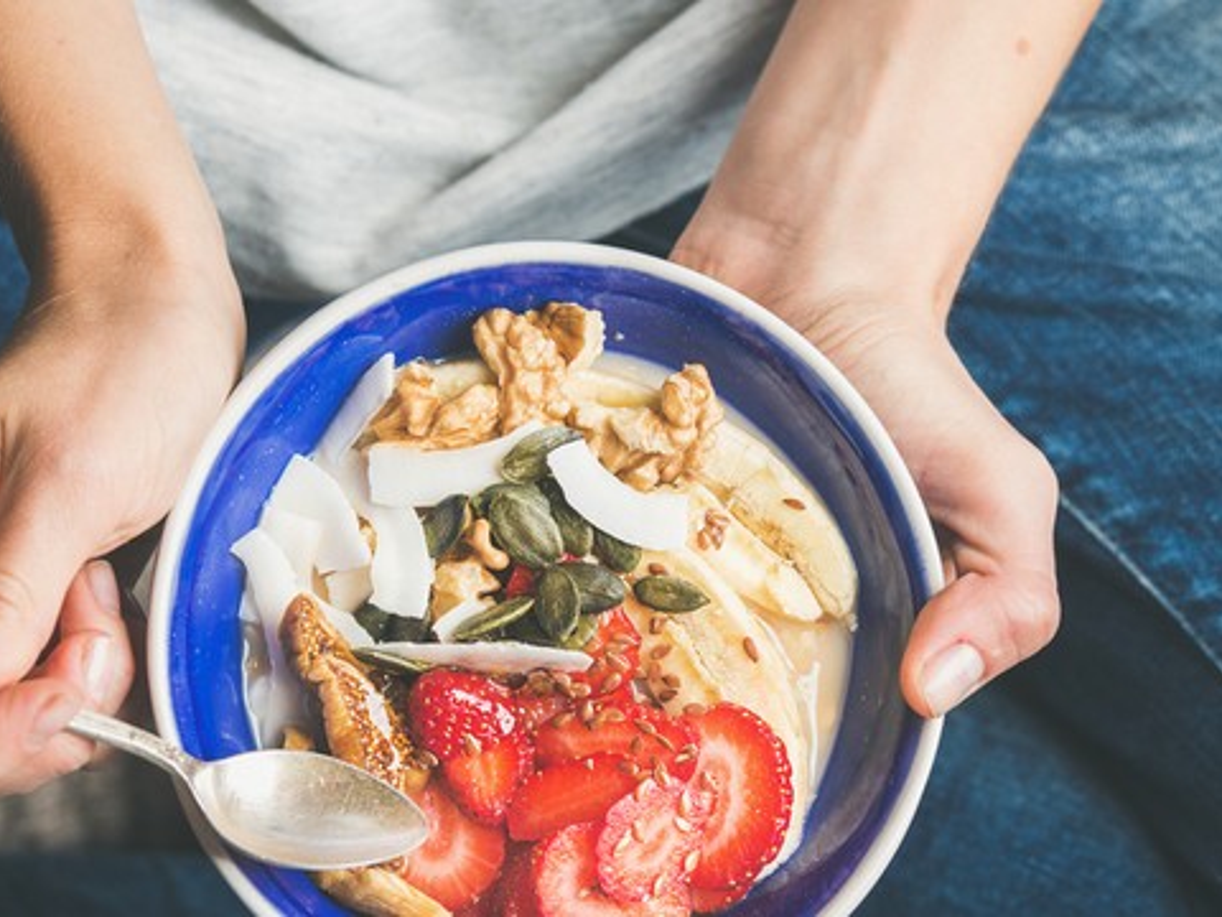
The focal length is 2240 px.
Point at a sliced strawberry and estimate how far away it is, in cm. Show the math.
Location: (739, 796)
Edge pixels: (739, 706), (742, 887)
Span in pixels = √((742 - 739)² + (887 - 706)²) = 181 px
Real span ≈ 3.9 cm
Depth = focal length · real span / span in pixels = 2240 · 3.9 / 181 = 48.3 cm
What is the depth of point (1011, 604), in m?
0.497
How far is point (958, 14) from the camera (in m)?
0.563
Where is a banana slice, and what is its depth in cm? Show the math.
Location: (731, 668)
Edge pixels: (650, 551), (813, 788)
Span in pixels = √((813 - 650)² + (788 - 551)²) = 288 px
Real span ≈ 6.4 cm
Depth = focal length · real span / span in pixels = 2240 · 6.4 / 288 = 49.8 cm
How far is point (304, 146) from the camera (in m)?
0.583
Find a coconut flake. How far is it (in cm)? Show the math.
Location: (492, 655)
Edge pixels: (372, 648), (591, 663)
Span in pixels = √((591 - 372)² + (663 - 648)²) = 220 px
Real span ≈ 4.8 cm
Depth = focal length · real span / span in pixels = 2240 · 4.8 / 220 = 48.9 cm
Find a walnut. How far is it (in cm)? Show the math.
Location: (655, 431)
Edge pixels: (594, 452), (721, 408)
Span in pixels = √((721 - 594)² + (452 - 408)²) = 134 px
Real span ≈ 3.0 cm
Depth = focal length · real span / span in pixels = 2240 · 3.0 / 134 = 50.1 cm
